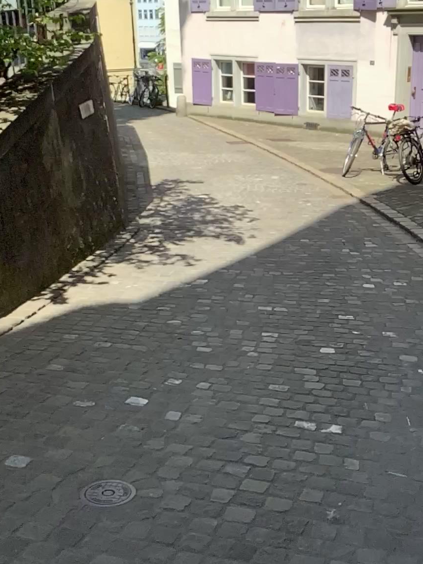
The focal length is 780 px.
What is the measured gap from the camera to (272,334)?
4.61m

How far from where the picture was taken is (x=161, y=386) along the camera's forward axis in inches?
149

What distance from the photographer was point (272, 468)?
2.98 m

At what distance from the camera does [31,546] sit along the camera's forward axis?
2415 mm

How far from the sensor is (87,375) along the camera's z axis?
3876 millimetres

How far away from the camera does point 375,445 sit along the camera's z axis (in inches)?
126

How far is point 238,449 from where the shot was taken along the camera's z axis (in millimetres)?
3127

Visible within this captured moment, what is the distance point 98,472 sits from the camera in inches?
114

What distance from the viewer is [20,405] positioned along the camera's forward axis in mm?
3480
